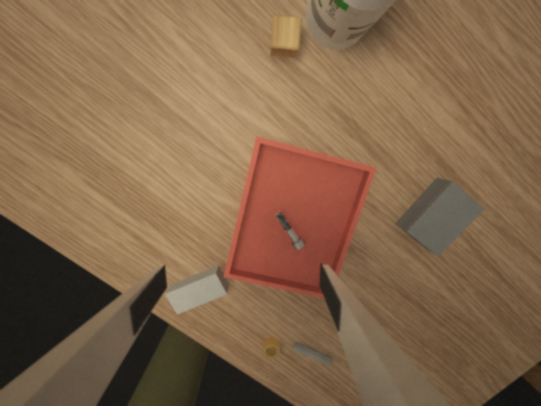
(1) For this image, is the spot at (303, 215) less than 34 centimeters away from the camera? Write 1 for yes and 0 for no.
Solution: 1
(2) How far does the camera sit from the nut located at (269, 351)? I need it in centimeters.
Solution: 28.9 centimeters.
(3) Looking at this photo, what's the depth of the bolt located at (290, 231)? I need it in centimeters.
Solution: 24.3 centimeters.
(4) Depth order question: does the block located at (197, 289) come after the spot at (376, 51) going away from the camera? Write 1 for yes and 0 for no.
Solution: 1
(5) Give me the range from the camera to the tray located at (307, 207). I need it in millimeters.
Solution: 248 millimeters.
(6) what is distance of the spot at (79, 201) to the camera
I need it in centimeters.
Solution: 24.4 centimeters.
